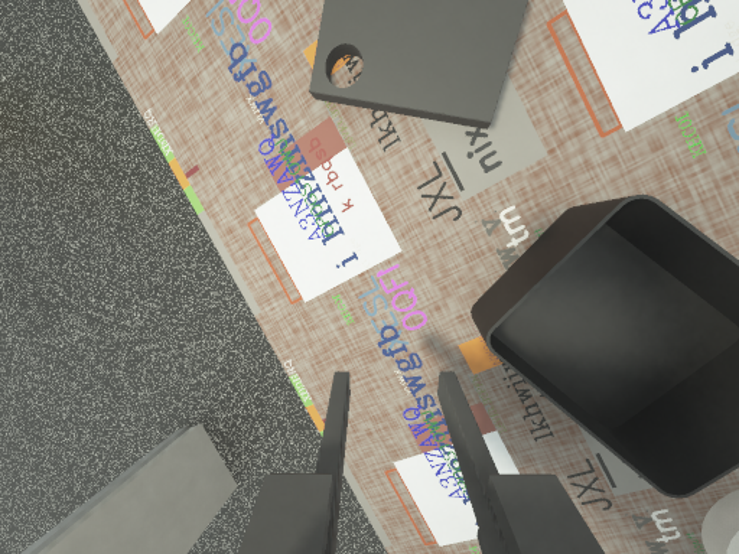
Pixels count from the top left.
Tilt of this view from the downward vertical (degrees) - 15 deg
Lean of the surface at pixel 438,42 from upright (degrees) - 90 deg
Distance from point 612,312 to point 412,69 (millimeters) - 218 mm
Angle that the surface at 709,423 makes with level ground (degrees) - 90 deg
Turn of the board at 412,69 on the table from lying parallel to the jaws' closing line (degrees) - 14 deg
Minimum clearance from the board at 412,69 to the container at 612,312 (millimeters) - 79 mm
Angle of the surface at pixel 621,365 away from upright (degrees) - 90 deg
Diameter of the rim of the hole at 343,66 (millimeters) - 28 mm
